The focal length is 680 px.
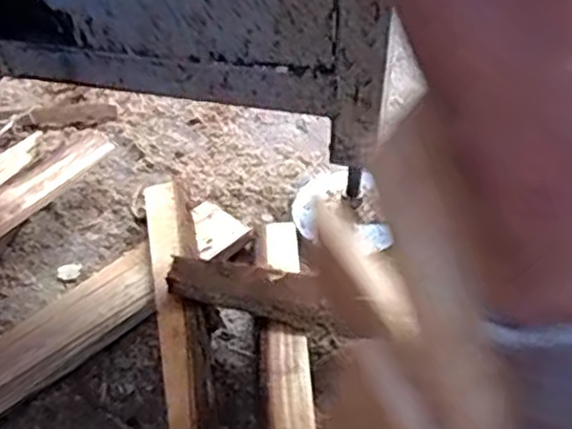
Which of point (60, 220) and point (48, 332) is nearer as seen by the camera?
point (48, 332)

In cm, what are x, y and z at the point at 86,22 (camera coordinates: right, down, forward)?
(-16.3, -15.6, 55.0)

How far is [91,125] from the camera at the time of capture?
0.796 m

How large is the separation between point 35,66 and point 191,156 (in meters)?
0.210

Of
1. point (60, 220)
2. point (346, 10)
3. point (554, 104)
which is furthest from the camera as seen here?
point (60, 220)

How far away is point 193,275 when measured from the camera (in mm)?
558

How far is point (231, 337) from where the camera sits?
577mm

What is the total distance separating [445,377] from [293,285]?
0.268m

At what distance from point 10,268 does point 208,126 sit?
281mm

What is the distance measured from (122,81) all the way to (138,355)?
0.236 meters

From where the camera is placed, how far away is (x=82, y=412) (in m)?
0.527

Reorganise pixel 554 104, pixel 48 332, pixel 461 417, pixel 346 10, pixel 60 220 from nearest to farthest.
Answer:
1. pixel 554 104
2. pixel 461 417
3. pixel 346 10
4. pixel 48 332
5. pixel 60 220

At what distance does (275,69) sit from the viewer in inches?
21.37

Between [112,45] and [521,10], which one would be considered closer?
[521,10]

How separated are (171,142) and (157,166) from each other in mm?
42

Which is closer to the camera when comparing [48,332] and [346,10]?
[346,10]

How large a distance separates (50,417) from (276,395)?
188 millimetres

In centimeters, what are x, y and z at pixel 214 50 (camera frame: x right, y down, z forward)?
(-5.7, -12.9, 54.2)

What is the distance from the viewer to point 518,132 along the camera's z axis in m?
0.186

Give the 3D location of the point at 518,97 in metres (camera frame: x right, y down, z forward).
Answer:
(0.061, -0.030, 0.186)

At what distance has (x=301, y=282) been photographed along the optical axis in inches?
21.81

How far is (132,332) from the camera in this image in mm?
573

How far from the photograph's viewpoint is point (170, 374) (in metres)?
0.501
